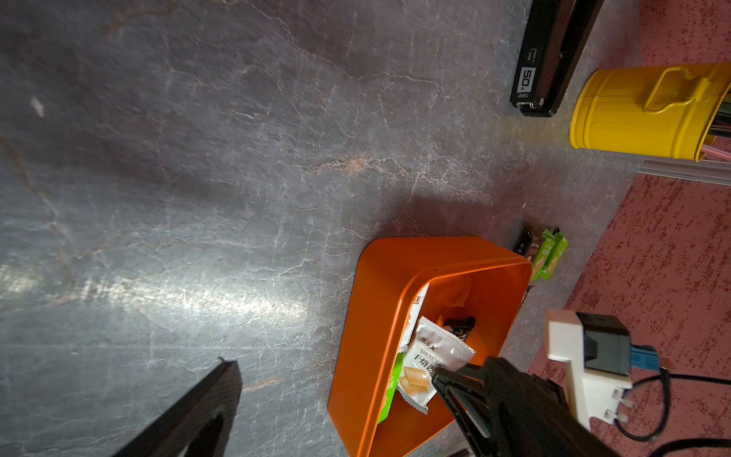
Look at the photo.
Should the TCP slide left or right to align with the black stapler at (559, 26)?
Right
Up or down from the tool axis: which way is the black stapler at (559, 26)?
Up
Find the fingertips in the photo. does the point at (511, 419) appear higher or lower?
Lower
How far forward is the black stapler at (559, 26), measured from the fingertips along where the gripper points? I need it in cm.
19.8 centimetres
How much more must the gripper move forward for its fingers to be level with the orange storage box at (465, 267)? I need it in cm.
9.9 centimetres
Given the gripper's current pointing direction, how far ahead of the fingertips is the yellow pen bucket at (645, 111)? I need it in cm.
23.0 centimetres
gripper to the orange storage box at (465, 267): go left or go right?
Right
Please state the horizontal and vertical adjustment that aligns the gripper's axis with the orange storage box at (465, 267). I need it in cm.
7.8 centimetres right, 2.6 centimetres down
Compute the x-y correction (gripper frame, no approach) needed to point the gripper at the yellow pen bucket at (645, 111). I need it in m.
0.299 metres right, 0.068 metres up
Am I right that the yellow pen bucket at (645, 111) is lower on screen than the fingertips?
No
